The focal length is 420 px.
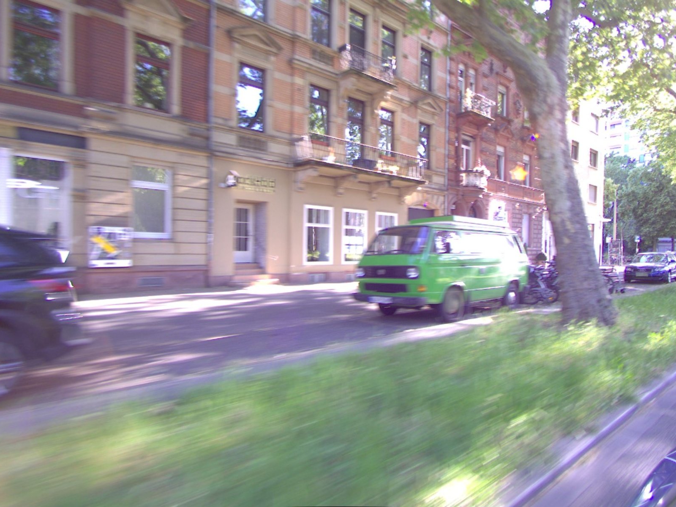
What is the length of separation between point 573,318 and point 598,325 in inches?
14.0

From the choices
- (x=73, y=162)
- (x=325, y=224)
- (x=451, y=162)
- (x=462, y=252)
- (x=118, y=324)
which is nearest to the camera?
(x=118, y=324)

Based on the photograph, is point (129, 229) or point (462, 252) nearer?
point (462, 252)

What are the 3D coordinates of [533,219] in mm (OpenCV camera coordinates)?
(12999, -2155, 27691)

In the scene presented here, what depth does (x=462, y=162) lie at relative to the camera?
21.8 m

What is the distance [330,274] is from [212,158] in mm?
6042

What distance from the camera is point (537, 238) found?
27887 millimetres

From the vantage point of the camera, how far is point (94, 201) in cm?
1106

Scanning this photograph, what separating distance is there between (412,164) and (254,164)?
327 inches

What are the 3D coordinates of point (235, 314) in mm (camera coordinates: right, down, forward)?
(-2055, 1186, 8456)

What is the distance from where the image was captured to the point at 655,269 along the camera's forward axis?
18752 mm

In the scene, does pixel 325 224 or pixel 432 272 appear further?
pixel 325 224

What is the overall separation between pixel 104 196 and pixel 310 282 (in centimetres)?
686

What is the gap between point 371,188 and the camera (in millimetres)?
17667

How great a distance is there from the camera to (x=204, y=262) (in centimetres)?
1301

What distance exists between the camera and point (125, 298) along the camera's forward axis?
10.4m

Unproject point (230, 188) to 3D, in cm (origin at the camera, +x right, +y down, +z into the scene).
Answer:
(-349, -205, 1369)

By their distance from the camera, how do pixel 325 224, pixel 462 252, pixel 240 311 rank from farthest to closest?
pixel 325 224 > pixel 240 311 > pixel 462 252

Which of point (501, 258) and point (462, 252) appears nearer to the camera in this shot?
point (462, 252)

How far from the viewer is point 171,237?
1243 centimetres

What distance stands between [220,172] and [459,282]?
8651 mm

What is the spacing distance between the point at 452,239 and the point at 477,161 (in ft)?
54.9

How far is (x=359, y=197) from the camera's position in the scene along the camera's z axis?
1729cm
